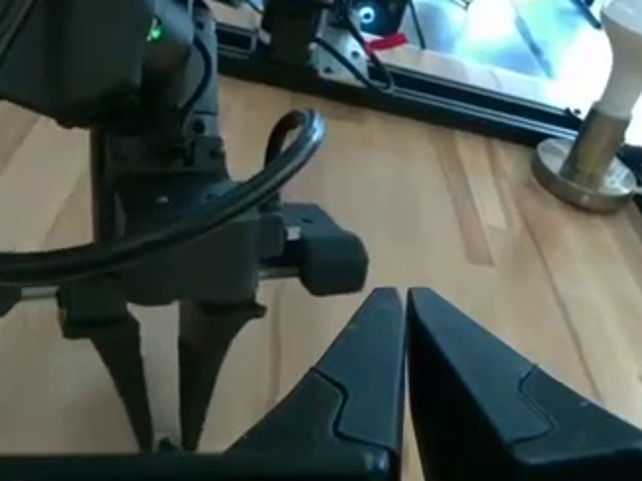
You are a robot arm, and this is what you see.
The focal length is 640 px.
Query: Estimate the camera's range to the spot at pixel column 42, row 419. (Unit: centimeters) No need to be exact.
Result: 30 centimeters
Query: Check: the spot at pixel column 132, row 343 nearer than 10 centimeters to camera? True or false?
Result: false
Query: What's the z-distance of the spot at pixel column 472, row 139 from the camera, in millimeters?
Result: 619 millimeters
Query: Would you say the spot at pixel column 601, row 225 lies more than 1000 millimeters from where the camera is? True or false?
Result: false
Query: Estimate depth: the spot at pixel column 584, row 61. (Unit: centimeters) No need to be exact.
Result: 341 centimeters
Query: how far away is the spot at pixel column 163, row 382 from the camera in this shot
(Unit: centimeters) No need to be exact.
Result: 34 centimeters
